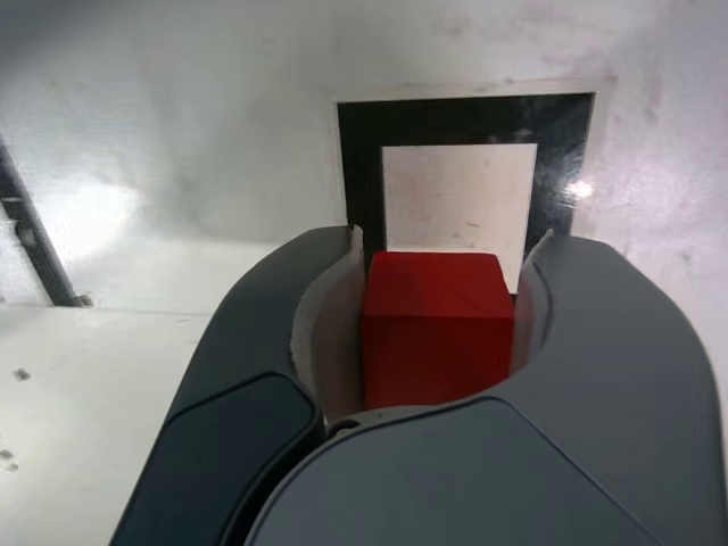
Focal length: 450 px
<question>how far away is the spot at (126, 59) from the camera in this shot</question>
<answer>18 centimetres</answer>
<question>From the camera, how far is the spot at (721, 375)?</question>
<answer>21 centimetres</answer>
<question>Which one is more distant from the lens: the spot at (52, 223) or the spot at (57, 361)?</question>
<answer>The spot at (57, 361)</answer>
